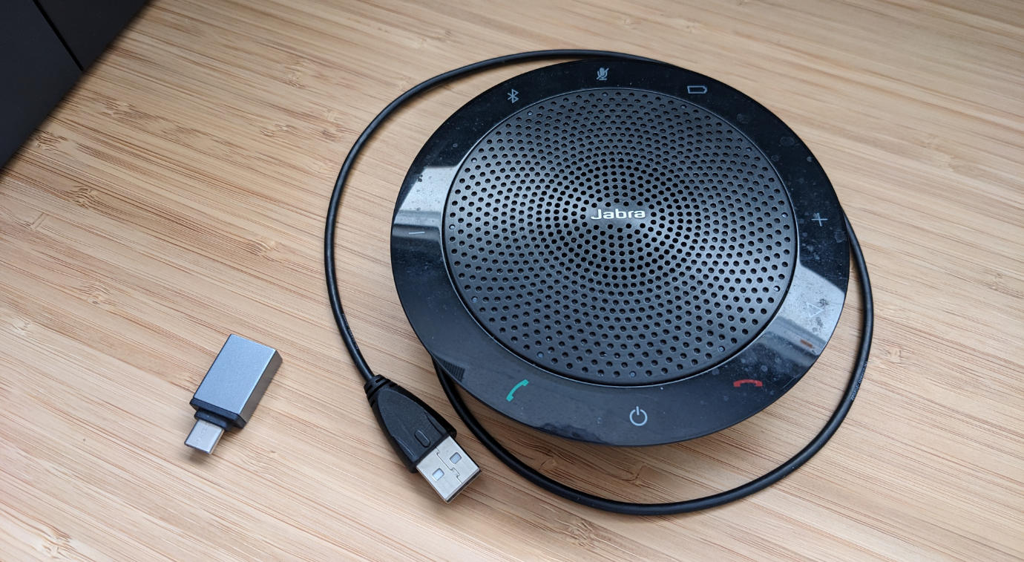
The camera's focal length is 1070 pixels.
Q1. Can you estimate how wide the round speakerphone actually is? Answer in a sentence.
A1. Measured across, the round speakerphone comes to 4.7 inches.

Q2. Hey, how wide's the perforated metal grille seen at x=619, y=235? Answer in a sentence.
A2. The perforated metal grille seen at x=619, y=235 is roughly 3.6 inches across.

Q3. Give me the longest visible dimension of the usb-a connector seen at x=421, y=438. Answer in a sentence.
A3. Measured along its longest side, the usb-a connector seen at x=421, y=438 is about 1.5 inches.

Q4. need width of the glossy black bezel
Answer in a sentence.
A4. The breadth of the glossy black bezel is about 4.6 inches.

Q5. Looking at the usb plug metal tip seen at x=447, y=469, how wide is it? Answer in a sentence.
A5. From the image, the width of the usb plug metal tip seen at x=447, y=469 is estimated at 0.5 inches.

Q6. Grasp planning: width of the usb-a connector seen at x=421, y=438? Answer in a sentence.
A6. The usb-a connector seen at x=421, y=438 has a width of 0.6 inches.

